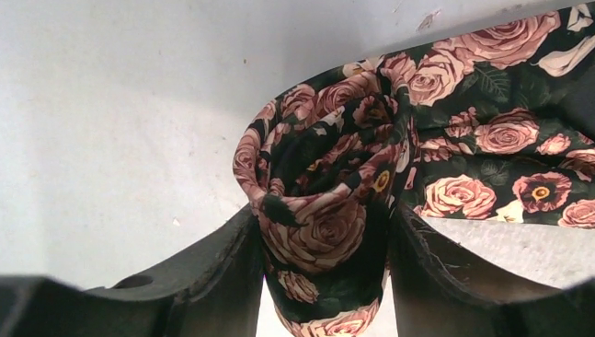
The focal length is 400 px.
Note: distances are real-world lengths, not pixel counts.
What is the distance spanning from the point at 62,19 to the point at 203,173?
8.4cm

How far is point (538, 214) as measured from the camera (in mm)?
160

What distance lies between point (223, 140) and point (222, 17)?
5.3 cm

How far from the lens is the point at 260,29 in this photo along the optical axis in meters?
0.156

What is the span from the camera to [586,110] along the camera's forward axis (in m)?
0.142

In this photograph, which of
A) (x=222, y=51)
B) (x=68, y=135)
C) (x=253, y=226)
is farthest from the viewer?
(x=68, y=135)

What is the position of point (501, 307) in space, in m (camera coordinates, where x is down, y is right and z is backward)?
(0.016, 0.024, -0.045)

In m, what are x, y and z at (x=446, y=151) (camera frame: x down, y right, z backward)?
(-0.007, 0.062, -0.160)

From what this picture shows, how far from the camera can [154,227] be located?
0.213 meters

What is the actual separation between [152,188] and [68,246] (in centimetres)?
6.9

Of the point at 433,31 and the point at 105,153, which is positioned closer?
the point at 433,31

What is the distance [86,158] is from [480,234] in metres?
0.194

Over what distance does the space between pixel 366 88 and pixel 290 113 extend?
28mm

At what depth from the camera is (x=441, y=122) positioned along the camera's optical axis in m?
0.157

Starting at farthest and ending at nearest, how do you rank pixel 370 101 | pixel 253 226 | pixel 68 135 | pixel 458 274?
pixel 68 135, pixel 370 101, pixel 253 226, pixel 458 274

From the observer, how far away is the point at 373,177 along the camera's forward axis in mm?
102

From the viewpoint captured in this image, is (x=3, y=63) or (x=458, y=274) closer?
(x=458, y=274)

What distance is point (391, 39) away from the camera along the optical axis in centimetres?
15.0

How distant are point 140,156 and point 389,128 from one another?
0.400ft

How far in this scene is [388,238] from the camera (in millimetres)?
122

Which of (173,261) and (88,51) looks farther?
(88,51)

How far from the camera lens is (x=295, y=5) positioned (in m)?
0.150

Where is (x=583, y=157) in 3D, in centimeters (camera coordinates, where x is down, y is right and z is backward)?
(-0.4, 11.6, -14.9)
